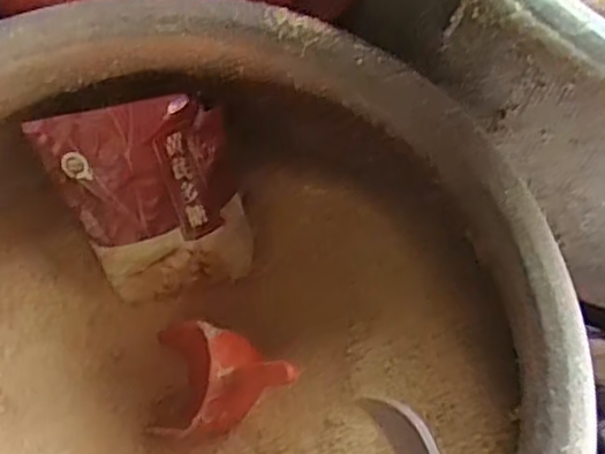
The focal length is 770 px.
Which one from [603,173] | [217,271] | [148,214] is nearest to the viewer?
[603,173]

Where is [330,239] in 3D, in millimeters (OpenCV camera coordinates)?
(34, 15, 942)

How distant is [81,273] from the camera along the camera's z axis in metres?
0.98

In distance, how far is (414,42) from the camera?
846 mm

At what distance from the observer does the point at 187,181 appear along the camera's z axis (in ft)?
2.97

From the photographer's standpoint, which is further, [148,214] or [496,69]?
[148,214]

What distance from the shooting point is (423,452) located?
362 millimetres

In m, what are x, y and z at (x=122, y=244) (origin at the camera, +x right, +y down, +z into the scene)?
(-0.217, 0.022, 0.932)

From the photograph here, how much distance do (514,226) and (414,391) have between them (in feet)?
0.63

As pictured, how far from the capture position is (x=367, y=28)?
35.62 inches

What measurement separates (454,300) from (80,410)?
18.67 inches

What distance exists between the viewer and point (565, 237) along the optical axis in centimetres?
85.6

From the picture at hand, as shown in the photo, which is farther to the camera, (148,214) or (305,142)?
(305,142)

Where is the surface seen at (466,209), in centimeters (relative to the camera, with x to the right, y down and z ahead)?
(16.1, -1.8, 76.5)

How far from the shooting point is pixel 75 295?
981 millimetres

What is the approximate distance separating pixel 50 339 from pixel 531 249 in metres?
0.59

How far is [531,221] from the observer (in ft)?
2.29

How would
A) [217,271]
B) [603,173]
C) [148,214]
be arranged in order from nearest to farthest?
[603,173] → [148,214] → [217,271]

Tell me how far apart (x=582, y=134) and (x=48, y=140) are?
0.57 m

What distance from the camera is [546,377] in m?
0.65

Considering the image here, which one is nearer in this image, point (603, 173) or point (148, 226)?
point (603, 173)

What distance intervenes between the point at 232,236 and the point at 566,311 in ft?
1.53

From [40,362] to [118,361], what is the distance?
0.10m
